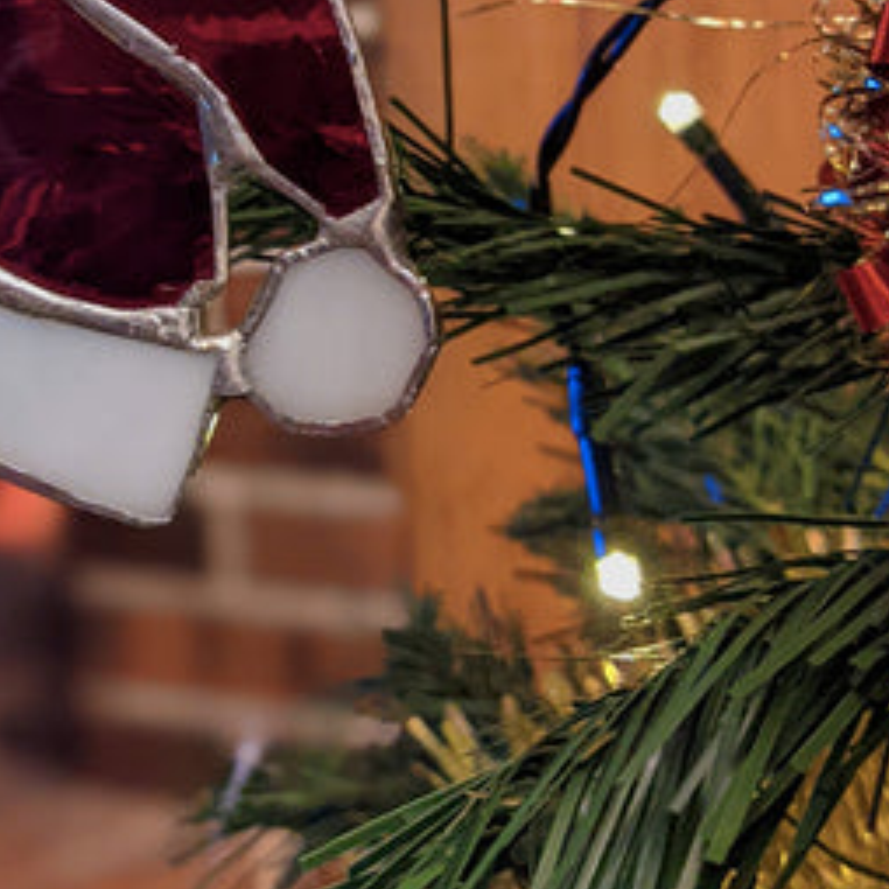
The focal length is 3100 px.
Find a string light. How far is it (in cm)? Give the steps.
Location: (712, 152)
Endpoints: (666, 92), (761, 222)
Apparent size = √((761 - 666)² + (222 - 92)²) = 161 px
Physical size ≈ 2.3 cm
Depth = focal length × physical size / apparent size = 3100 × 2.3 / 161 = 44.3 cm
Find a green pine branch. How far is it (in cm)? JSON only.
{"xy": [488, 271], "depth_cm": 40.9}
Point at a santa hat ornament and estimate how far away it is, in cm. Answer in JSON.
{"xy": [71, 166], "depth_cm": 39.0}
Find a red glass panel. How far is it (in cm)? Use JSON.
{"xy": [36, 113], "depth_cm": 38.8}
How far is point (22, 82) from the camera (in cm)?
38.8
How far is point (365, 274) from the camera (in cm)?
39.0
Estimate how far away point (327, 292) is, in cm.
39.0
